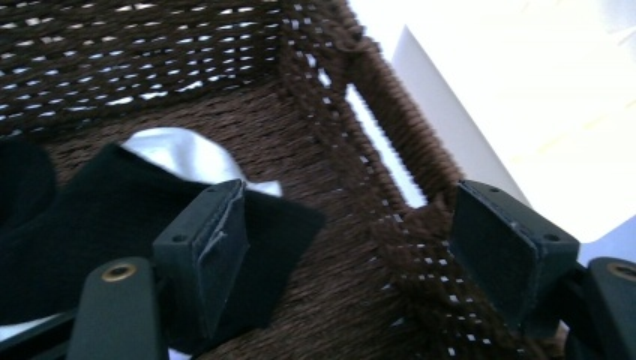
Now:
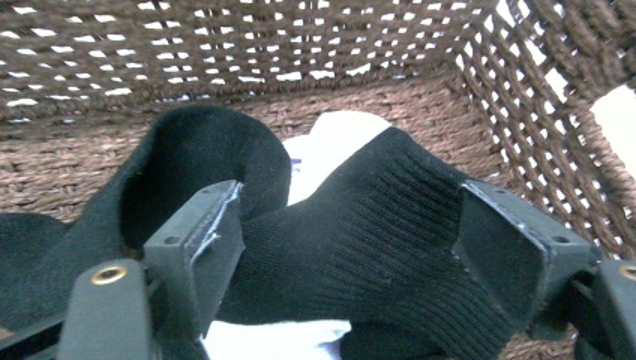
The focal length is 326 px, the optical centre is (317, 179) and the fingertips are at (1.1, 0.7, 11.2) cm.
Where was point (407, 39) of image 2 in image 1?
[216, 55]
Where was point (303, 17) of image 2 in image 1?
[95, 51]
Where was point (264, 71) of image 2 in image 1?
[91, 99]
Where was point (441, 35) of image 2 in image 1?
[250, 48]
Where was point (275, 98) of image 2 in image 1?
[108, 122]
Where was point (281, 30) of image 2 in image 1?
[80, 64]
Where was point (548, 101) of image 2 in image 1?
[325, 95]
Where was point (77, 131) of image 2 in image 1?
out of view
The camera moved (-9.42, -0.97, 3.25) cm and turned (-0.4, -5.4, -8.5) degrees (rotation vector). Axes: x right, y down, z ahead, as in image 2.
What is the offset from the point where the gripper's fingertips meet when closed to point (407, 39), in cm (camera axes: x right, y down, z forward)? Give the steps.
In image 1: (216, 55)
Lens distortion: small
Corrected for the turn = (216, 55) rotated by (0.4, 5.4, 8.5) degrees = (267, 44)
Shift in x = 267 − 407 = -140 px
Pixels from centre = 267 − 317 = -50 px
Depth = (focal length × move right − pixels from centre × move ahead) ÷ shift = (326 × (-9.42) − (-50) × 3.25) ÷ (-140) = (-3070.92 − (-162.5)) ÷ (-140) = -2908.42 ÷ (-140) = 20.8 cm
Right of the camera = (x − centre x) × depth ÷ focal length = (407 − 317) × 20.8 ÷ 326 = 5.7 cm
Down from the camera = (y − centre y) × depth ÷ focal length = (39 − 179) × 20.8 ÷ 326 = -8.9 cm
From the fingertips = (right, down, depth) − fingertips = (5.7, -8.9, 20.8) − (1.1, 0.7, 11.2) = (4.6, -9.6, 9.6) cm
Between the fingers? no
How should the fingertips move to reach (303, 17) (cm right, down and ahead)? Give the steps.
In image 1: (95, 51)
Lens distortion: small
Corrected for the turn = (95, 51) rotated by (0.4, 5.4, 8.5) degrees = (157, 28)
Shift in x = 157 − 303 = -146 px
Pixels from centre = 157 − 317 = -160 px
Depth = (focal length × move right − pixels from centre × move ahead) ÷ shift = (326 × (-9.42) − (-160) × 3.25) ÷ (-146) = (-3070.92 − (-520)) ÷ (-146) = -2550.92 ÷ (-146) = 17.5 cm
Right of the camera = (x − centre x) × depth ÷ focal length = (303 − 317) × 17.5 ÷ 326 = -0.8 cm
Down from the camera = (y − centre y) × depth ÷ focal length = (17 − 179) × 17.5 ÷ 326 = -8.7 cm
From the fingertips = (right, down, depth) − fingertips = (-0.8, -8.7, 17.5) − (1.1, 0.7, 11.2) = (-1.9, -9.4, 6.3) cm
Between the fingers? no
